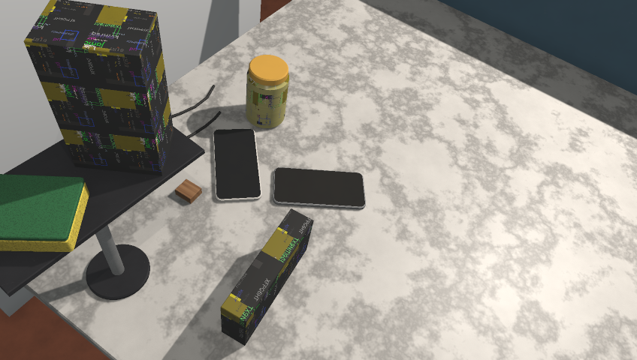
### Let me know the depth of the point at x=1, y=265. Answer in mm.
457

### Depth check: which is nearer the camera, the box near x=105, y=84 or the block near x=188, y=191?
box

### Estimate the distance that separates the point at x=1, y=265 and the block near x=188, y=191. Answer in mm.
349

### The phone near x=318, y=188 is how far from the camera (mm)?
837

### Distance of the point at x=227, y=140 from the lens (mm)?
874

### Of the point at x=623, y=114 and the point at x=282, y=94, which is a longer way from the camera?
point at x=623, y=114

